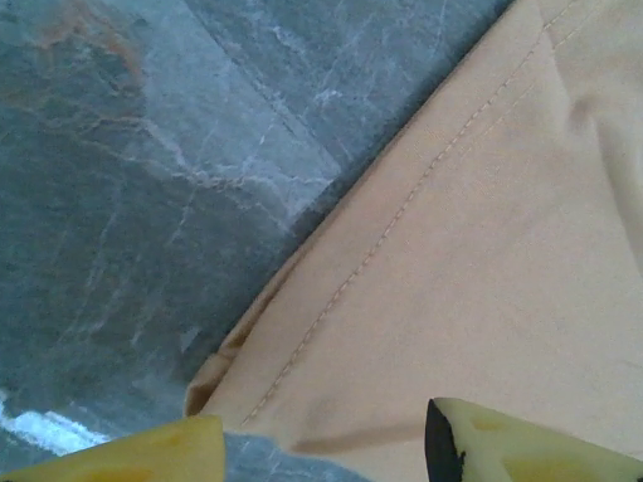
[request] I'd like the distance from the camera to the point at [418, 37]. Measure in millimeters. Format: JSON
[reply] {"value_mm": 111}
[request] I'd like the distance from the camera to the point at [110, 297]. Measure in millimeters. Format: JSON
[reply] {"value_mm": 97}
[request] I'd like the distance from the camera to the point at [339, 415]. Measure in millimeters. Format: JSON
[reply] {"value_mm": 134}
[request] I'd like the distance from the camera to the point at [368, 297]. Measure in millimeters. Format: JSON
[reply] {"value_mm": 126}
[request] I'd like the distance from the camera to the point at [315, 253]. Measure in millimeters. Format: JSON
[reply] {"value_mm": 116}
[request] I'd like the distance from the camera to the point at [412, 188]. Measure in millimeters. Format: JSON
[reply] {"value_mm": 122}
